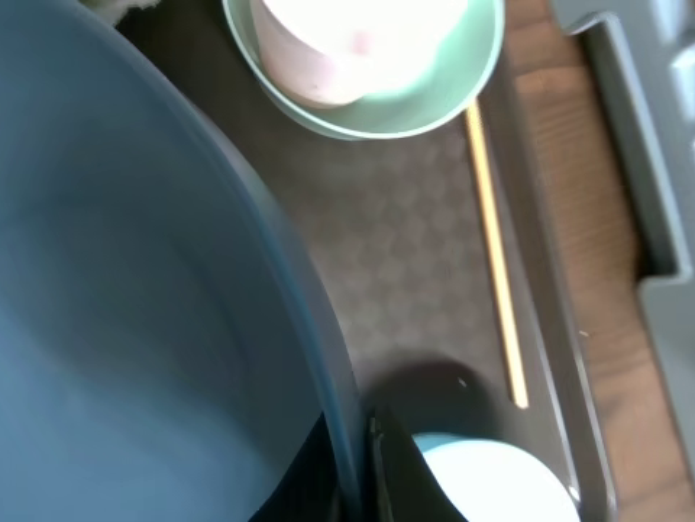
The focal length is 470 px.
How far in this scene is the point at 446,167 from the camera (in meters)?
0.246

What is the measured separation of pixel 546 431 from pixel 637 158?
16.0 centimetres

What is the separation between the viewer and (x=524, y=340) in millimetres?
256

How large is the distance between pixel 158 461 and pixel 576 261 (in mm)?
236

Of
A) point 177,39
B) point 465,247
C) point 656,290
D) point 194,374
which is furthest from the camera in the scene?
point 656,290

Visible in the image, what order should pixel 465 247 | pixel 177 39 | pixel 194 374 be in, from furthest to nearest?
pixel 465 247 → pixel 177 39 → pixel 194 374

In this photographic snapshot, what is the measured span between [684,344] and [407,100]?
0.695 feet

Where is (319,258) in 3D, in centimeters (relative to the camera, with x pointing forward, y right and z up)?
(22.9, -1.4, 0.1)

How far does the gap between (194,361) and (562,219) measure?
219 mm

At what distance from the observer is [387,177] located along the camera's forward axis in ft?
0.782

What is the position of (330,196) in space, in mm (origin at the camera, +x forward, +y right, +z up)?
(231, -8, 32)

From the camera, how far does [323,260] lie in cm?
23.0

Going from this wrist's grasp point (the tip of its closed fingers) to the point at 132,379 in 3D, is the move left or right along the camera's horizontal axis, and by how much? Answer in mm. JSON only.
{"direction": "left", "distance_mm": 63}

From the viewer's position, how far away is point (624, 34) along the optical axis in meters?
0.235

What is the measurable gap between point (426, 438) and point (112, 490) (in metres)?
0.138

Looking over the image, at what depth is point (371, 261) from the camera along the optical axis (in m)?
0.236

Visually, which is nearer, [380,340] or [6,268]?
[6,268]

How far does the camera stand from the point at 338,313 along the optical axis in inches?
9.07

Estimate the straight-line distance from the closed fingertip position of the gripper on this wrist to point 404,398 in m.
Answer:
0.151

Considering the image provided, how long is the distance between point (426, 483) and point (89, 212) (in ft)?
0.379

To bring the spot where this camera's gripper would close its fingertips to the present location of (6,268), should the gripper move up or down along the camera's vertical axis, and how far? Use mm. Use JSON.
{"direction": "up", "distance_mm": 32}

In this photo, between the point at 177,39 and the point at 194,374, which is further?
the point at 177,39

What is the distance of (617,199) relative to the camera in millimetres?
277

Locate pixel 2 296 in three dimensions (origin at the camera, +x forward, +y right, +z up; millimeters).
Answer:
(143, -105, -11)

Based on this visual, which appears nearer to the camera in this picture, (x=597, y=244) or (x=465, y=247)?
(x=465, y=247)

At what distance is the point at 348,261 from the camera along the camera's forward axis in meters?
0.233

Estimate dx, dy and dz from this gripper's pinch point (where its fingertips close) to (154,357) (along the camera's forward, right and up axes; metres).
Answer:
(0.039, -0.056, 0.007)
